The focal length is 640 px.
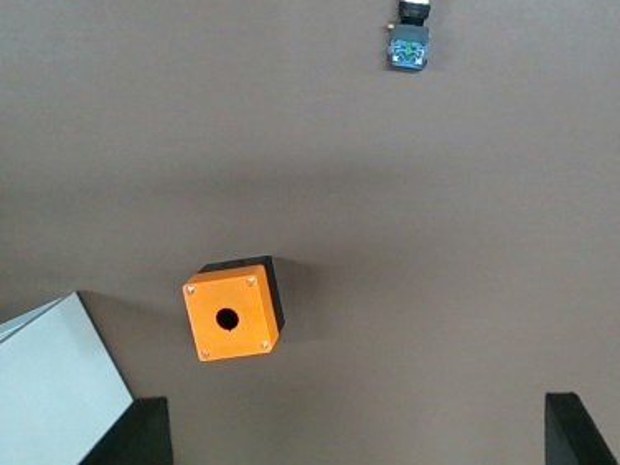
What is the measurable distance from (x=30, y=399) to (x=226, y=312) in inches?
6.90

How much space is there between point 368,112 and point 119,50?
0.250 m

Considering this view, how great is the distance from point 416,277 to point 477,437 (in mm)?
191

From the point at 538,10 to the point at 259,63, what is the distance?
0.270 meters

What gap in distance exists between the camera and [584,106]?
1.878 ft

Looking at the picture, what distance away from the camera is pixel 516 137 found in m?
0.592

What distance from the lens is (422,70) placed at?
590mm

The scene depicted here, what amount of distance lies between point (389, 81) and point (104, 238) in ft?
1.096

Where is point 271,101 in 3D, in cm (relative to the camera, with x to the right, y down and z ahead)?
(-3.7, -12.8, 62.4)

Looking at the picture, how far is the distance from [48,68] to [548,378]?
0.594 meters

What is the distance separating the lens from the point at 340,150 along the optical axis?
0.625m

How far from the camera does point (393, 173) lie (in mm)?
622

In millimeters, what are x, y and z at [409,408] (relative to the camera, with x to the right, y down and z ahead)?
(107, 186, 687)

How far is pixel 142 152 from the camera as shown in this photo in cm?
66.0

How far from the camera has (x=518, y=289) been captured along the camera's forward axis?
24.88 inches

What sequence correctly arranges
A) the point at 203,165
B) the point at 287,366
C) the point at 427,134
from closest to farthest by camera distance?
the point at 427,134
the point at 203,165
the point at 287,366

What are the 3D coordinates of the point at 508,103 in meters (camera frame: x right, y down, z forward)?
(0.189, -0.123, 0.584)

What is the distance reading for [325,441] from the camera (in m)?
0.714

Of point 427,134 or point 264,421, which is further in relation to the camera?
point 264,421

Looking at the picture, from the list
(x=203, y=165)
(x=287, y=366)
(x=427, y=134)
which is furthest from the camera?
(x=287, y=366)

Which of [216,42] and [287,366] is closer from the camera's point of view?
[216,42]

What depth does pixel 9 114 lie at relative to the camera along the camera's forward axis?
67.3 cm
